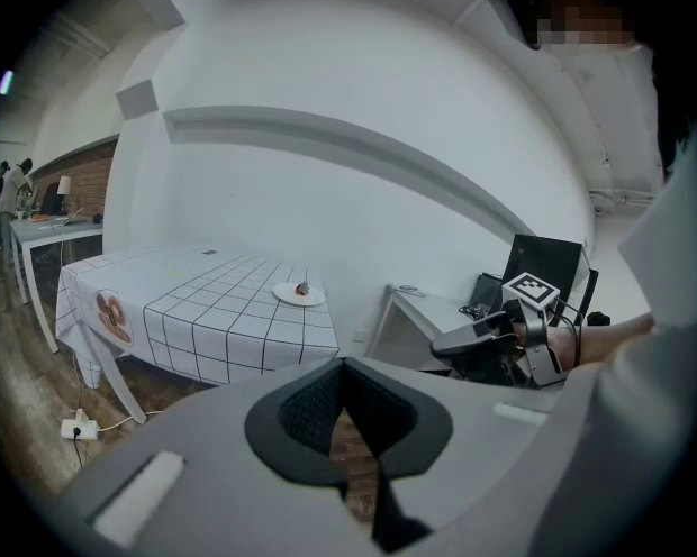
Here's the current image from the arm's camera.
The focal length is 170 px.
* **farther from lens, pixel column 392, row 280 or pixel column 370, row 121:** Pixel column 392, row 280
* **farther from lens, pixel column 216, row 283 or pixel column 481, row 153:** Pixel column 481, row 153
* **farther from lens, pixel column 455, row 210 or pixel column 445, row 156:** Pixel column 455, row 210
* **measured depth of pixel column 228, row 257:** 62.9 cm
